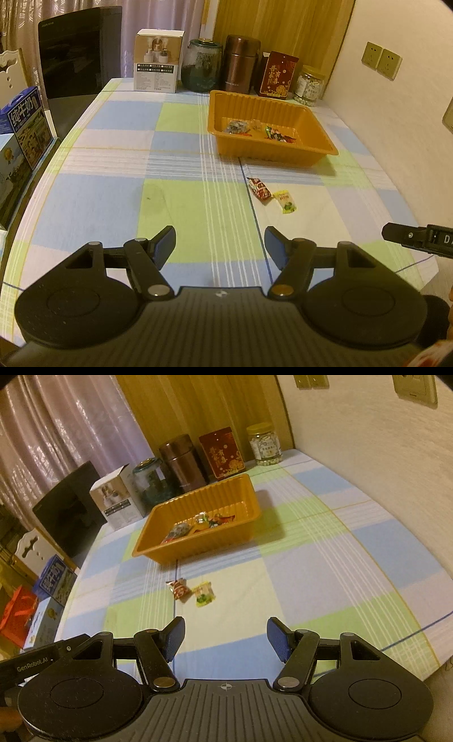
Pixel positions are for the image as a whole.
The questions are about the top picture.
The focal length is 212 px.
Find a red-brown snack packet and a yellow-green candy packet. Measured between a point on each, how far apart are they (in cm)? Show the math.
Red-brown snack packet: pixel (259, 188), depth ≈ 34.6 cm
Yellow-green candy packet: pixel (286, 201), depth ≈ 34.1 cm
Gap across the image ≈ 5.1 cm
Depth gap = 34.6 - 34.1 = 0.5 cm
Total distance = √(gap across the image² + depth gap²) = √(5.1² + 0.5²) = 5.1 cm
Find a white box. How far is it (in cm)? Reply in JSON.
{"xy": [157, 61], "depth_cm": 51.1}
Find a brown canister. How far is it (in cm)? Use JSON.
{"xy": [241, 64], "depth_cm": 58.2}
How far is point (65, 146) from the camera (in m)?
0.354
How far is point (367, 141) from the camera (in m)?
0.576
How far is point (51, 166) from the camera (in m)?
0.311
